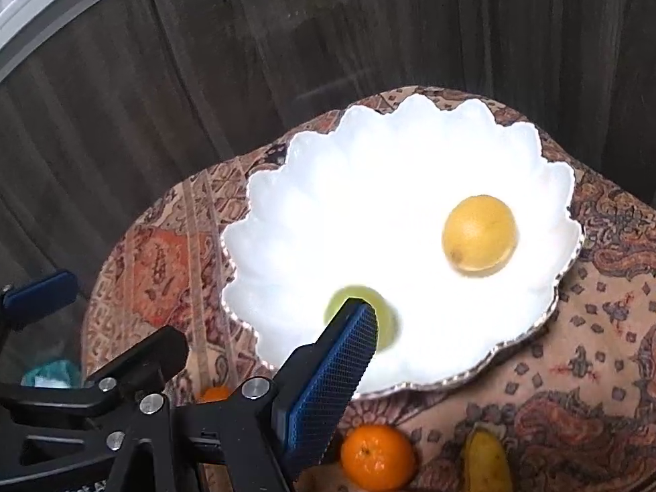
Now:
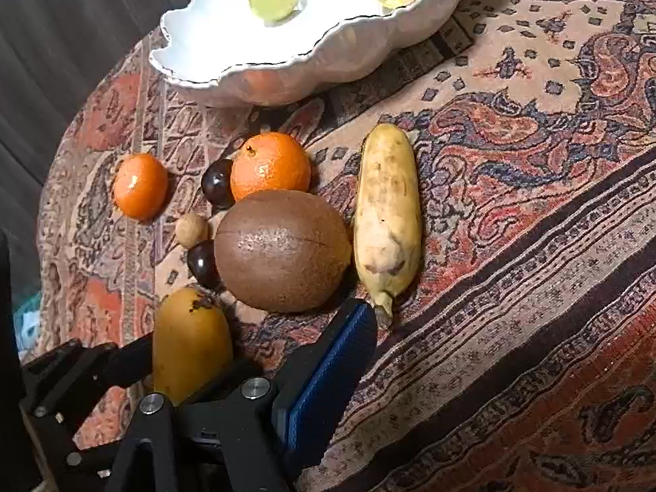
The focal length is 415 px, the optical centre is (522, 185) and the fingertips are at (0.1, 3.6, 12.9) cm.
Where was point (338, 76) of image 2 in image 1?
[436, 385]
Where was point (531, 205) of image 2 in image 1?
out of view
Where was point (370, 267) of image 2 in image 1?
out of view
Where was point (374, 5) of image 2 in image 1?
[448, 266]
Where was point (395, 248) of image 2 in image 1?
out of view
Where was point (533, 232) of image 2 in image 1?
out of view
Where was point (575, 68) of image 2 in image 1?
[636, 368]
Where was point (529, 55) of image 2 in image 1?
[598, 358]
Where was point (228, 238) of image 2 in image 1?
out of view
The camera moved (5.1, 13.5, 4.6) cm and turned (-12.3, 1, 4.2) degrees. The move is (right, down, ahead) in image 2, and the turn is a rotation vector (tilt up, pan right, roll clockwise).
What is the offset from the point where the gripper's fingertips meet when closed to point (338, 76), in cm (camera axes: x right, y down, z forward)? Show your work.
Match in image 1: (436, 385)
Lens distortion: too large to triangulate
Estimated depth ≈ 20.8 cm
Right of the camera ≈ -10.2 cm
Down from the camera ≈ -6.0 cm
From the fingertips = (right, down, depth) - fingertips = (-10.2, -6.0, 20.8) - (0.1, 3.6, 12.9) = (-10.3, -9.6, 7.9) cm
Between the fingers? no
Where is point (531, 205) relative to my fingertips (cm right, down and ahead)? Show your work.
Match in image 1: out of view, so can't triangulate
Estimated depth ≈ 19.4 cm
Right of the camera = (x - centre x) · depth / focal length = (531 - 522) · 19.4 / 415 = 0.4 cm
Down from the camera = (y - centre y) · depth / focal length = (205 - 185) · 19.4 / 415 = 0.9 cm
From the fingertips = (right, down, depth) - fingertips = (0.4, 0.9, 19.4) - (0.1, 3.6, 12.9) = (0.3, -2.7, 6.5) cm
Between the fingers? no
